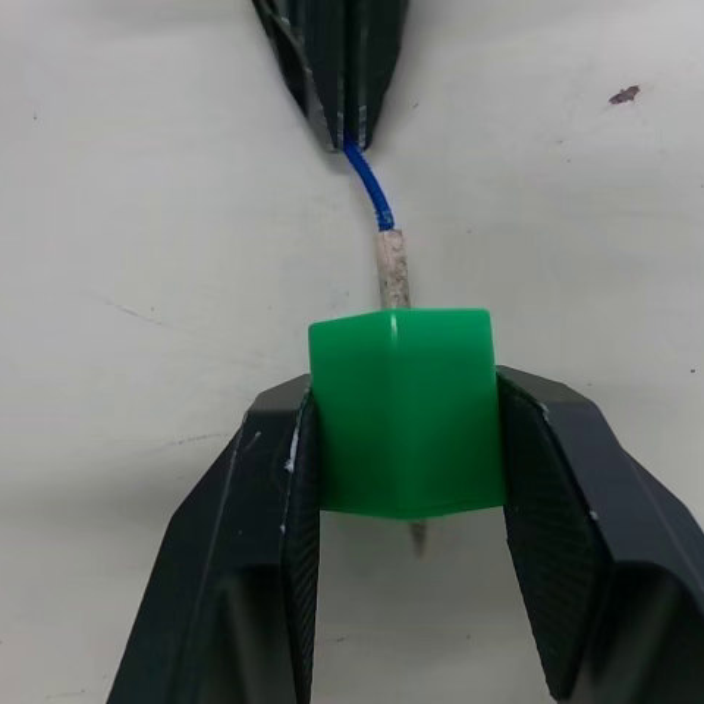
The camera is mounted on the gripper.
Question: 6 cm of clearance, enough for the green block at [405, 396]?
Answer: Yes

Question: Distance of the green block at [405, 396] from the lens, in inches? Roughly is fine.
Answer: 3 in

